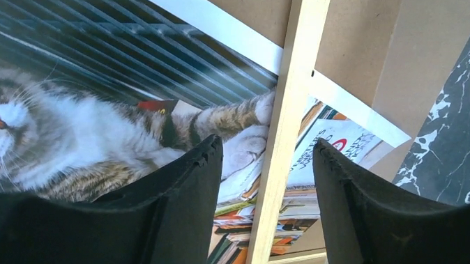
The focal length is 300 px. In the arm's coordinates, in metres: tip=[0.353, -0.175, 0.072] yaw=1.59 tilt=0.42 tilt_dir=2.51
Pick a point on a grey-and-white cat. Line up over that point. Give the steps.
Grey-and-white cat: pixel (72, 145)
Where the gripper would land: (245, 91)
Gap right in the image: about -0.108 m
Gap up in the image: about -0.024 m
Image right, in the arm's axes = (cos(yaw), sin(yaw)) = (cos(1.59), sin(1.59)) = (-0.019, 1.000)
Image up, in the arm's axes = (-sin(yaw), cos(yaw)) = (-1.000, -0.019)
Move = gap right * image right + gap up * image up = -0.108 * (-0.019, 1.000) + (-0.024) * (-1.000, -0.019) = (0.026, -0.108) m
New position = tip + move = (0.353, -0.175) + (0.026, -0.108) = (0.379, -0.283) m
Length of the move = sqrt(0.026^2 + (-0.108)^2) = 0.111 m
Lined up before moving (within 0.02 m)? 0.111 >= 0.02, so no
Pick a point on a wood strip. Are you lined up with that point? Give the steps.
Wood strip: pixel (304, 21)
Where the gripper would land: (245, 91)
Gap right in the image: about 0.034 m
Gap up in the image: about 0.044 m
Image right, in the arm's axes = (cos(yaw), sin(yaw)) = (cos(1.59), sin(1.59)) = (-0.019, 1.000)
Image up, in the arm's axes = (-sin(yaw), cos(yaw)) = (-1.000, -0.019)
Move = gap right * image right + gap up * image up = 0.034 * (-0.019, 1.000) + 0.044 * (-1.000, -0.019) = (-0.045, 0.033) m
New position = tip + move = (0.353, -0.175) + (-0.045, 0.033) = (0.308, -0.142) m
Length of the move = sqrt((-0.045)^2 + 0.033^2) = 0.056 m
Lined up (within 0.02 m)? 0.056 >= 0.02, so no
